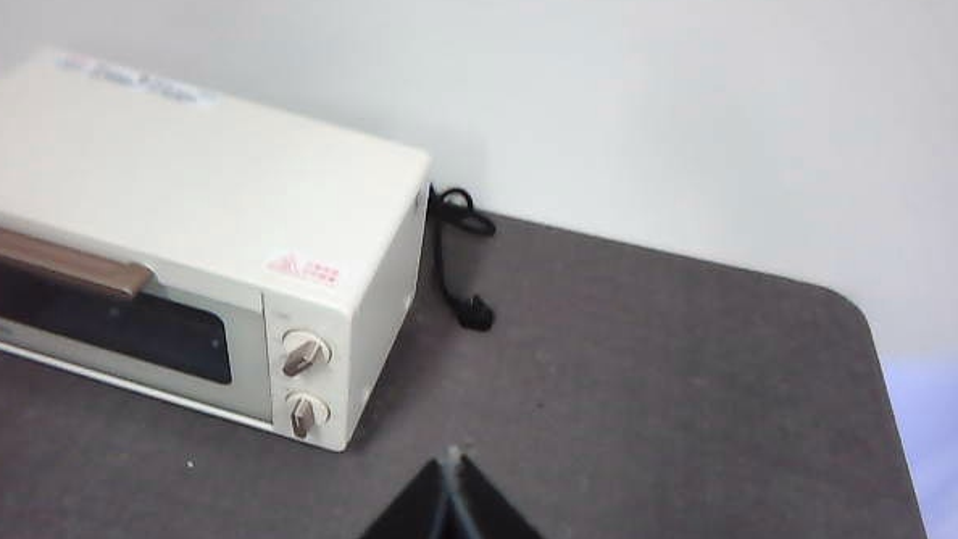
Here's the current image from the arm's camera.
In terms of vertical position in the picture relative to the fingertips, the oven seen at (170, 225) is further up.
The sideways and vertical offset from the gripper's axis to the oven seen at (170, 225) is 20.0 cm left and 4.2 cm down.
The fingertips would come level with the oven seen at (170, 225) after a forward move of 39.5 cm.
